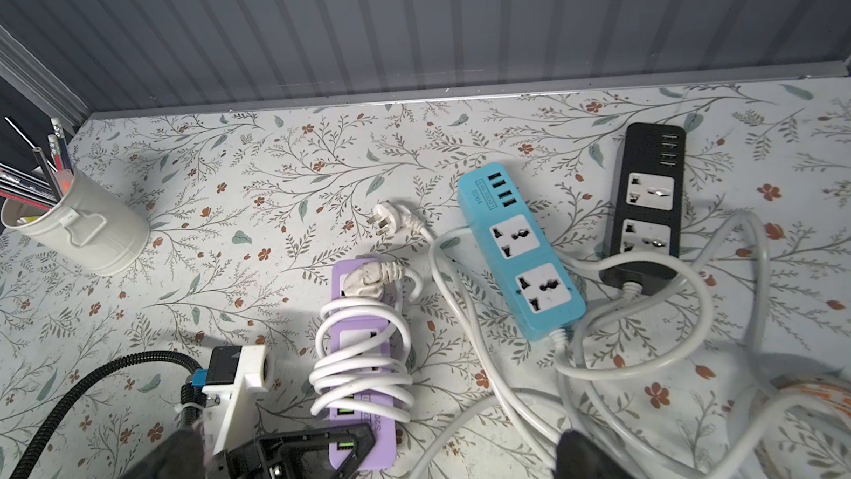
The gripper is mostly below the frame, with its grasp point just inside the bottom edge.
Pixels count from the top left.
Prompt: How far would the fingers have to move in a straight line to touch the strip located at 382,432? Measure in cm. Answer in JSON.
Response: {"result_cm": 17.9}

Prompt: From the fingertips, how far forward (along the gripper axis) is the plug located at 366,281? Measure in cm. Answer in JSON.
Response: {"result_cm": 19.6}

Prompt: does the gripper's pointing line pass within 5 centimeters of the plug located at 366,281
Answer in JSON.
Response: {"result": false}

